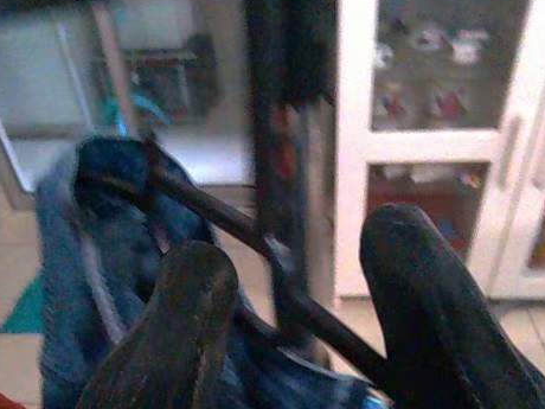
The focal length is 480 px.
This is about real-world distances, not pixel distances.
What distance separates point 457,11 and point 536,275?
1.959ft

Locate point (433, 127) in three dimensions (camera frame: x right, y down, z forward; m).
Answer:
(0.294, -0.141, 0.887)

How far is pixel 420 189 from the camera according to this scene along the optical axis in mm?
965

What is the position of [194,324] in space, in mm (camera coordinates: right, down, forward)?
(-12, 18, 73)

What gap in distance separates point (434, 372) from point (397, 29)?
83.2 cm

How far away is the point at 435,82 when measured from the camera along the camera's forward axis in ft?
2.811

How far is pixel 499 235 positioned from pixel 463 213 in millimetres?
80

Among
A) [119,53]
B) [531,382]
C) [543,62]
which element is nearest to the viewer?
[531,382]

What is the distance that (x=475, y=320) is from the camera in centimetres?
6.6

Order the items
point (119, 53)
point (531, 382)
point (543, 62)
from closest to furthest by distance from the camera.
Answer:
point (531, 382) → point (543, 62) → point (119, 53)

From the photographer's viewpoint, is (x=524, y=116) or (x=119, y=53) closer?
(x=524, y=116)

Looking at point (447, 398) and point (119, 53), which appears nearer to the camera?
point (447, 398)

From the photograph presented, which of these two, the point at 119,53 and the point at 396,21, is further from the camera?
the point at 119,53

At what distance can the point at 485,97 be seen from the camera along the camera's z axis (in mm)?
855

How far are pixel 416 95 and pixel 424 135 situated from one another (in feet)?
0.243

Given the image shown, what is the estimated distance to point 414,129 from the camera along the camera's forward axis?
2.926 feet

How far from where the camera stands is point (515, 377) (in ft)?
0.196

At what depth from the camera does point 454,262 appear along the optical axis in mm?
79

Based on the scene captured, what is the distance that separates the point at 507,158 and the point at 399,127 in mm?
201

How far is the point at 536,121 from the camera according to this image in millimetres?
838

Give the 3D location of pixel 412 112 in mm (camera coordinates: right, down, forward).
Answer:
(257, -169, 888)

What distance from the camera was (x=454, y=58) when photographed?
0.832 m

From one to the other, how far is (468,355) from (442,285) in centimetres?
1.3
